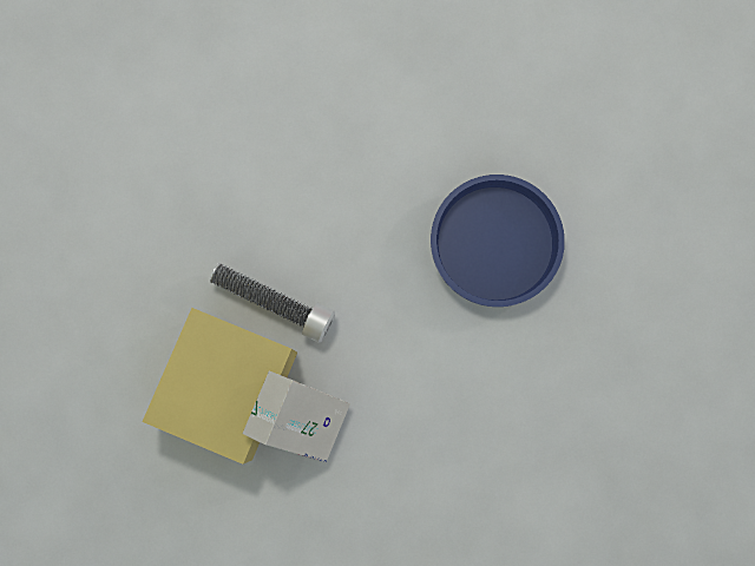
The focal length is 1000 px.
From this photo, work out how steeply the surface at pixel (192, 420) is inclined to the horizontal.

0 degrees

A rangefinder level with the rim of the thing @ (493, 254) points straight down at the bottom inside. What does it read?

1.4 centimetres

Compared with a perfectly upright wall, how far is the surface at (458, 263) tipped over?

90 degrees

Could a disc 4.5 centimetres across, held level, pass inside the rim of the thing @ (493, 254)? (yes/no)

yes

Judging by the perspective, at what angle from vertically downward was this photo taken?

7 degrees

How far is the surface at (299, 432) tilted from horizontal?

57 degrees

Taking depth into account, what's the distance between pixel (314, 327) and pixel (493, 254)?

13.7 centimetres

